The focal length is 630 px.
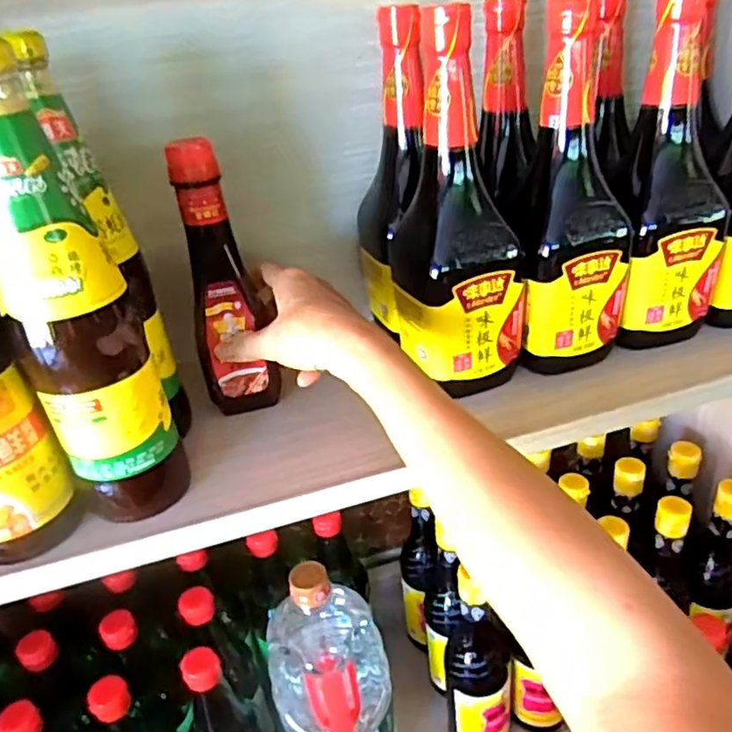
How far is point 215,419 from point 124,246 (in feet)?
0.53

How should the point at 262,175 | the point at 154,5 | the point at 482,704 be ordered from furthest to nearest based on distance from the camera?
the point at 482,704
the point at 262,175
the point at 154,5

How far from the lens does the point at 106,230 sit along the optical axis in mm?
400

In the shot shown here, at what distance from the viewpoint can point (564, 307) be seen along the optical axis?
1.546 ft

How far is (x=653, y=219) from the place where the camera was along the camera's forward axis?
47.6cm

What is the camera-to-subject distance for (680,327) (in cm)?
52.2

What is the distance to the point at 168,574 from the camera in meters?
0.65

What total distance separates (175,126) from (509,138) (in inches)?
10.56

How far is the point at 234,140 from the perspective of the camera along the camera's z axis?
1.719 ft

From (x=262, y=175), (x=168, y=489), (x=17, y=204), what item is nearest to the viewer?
(x=17, y=204)

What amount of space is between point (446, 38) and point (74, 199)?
0.24 meters

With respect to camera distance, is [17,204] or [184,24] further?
[184,24]

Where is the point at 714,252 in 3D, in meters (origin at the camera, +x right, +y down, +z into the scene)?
(0.272, -0.088, 0.491)

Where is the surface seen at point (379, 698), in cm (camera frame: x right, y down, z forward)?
(1.3, 32.0, 59.3)

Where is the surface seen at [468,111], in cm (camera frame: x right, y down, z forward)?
(6.8, -16.8, 42.5)

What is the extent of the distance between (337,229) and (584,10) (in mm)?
251

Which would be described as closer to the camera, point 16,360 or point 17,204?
point 17,204

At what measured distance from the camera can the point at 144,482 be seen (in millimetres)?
407

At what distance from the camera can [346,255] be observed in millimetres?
576

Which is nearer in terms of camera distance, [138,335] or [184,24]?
[138,335]

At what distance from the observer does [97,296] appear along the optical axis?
1.136 feet

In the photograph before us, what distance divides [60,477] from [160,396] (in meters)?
0.08
